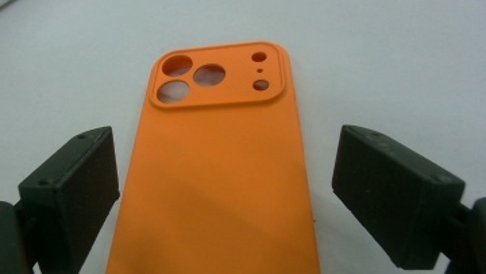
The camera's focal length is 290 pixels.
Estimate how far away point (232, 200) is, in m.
0.109
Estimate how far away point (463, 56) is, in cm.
14.0
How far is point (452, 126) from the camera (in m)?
0.122
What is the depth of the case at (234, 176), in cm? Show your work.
Real size ≈ 7.2 cm
Edge pixels: (127, 176), (307, 176)
Apparent size = 307 − 127 = 180 px
Depth = focal length × real size / apparent size = 290 × 7.2 / 180 = 11.6 cm
